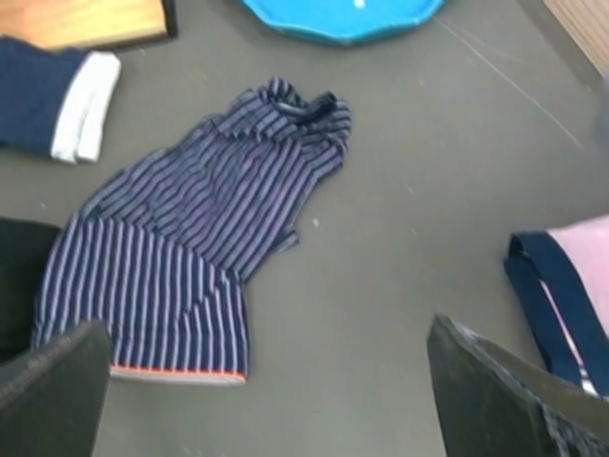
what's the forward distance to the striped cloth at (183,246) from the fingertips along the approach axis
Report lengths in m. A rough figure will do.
0.16
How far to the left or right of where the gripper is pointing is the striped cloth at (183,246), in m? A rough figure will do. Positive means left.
0.05
